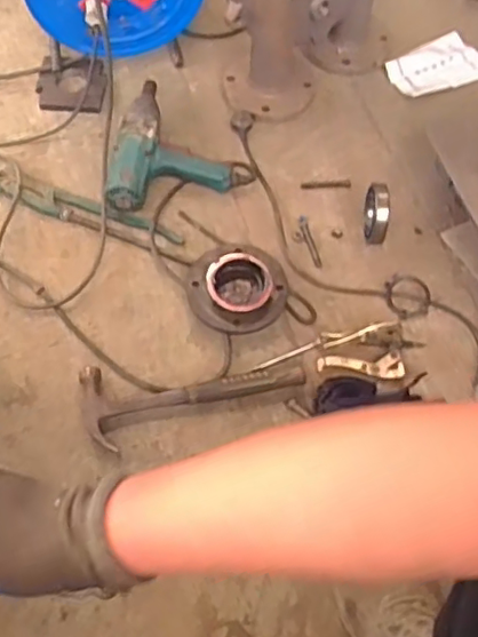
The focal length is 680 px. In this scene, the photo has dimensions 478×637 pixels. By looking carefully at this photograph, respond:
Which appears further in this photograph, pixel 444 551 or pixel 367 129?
pixel 367 129

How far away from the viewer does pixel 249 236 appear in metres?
1.109

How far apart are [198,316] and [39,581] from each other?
0.670 m

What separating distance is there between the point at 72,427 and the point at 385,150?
2.337 feet

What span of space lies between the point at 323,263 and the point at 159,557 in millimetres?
777

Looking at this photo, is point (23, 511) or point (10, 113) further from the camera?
point (10, 113)

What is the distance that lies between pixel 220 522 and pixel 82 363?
26.37 inches

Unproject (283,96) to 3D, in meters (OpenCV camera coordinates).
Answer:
(0.078, -0.398, 1.212)

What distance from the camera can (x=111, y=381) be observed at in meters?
0.980

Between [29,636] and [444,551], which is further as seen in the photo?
[29,636]

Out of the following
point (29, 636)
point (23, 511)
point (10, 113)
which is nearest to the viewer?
point (23, 511)

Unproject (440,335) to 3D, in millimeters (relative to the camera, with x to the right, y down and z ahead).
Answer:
(306, 26, 1042)

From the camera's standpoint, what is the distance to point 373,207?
3.471ft

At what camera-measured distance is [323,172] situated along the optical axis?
117.3 cm

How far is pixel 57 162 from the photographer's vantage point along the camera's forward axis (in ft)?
3.852

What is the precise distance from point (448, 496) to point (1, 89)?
120.8 centimetres

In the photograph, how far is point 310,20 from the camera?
1.147 m

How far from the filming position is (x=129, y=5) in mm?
1138

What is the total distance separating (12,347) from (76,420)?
0.513 ft

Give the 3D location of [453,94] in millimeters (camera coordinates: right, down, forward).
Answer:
(390, -409, 1247)

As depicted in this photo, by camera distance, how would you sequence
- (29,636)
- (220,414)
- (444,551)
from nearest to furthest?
(444,551), (29,636), (220,414)

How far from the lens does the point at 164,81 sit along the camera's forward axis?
1.279 m

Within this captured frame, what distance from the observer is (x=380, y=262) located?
3.557 feet
